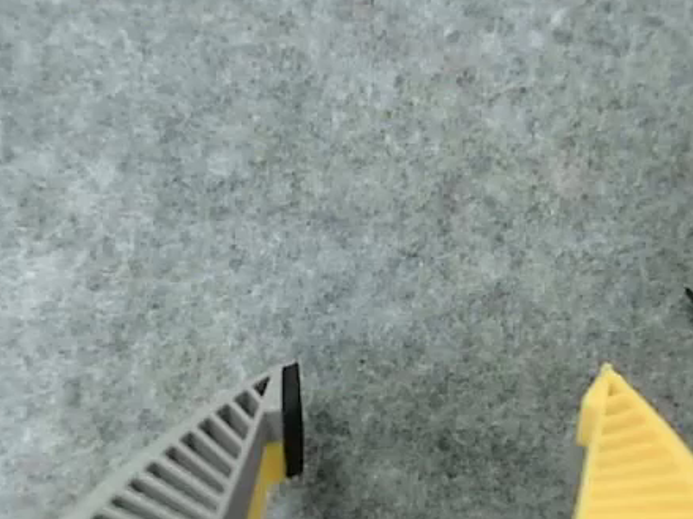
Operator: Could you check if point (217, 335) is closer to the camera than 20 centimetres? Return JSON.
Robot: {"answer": true}
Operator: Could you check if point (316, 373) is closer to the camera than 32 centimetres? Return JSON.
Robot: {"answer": true}
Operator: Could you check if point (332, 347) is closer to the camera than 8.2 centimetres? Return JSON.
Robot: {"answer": false}
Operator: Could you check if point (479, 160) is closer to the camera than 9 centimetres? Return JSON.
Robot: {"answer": false}
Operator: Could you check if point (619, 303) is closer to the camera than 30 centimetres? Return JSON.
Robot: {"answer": true}
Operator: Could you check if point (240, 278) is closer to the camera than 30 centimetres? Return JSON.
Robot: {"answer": true}
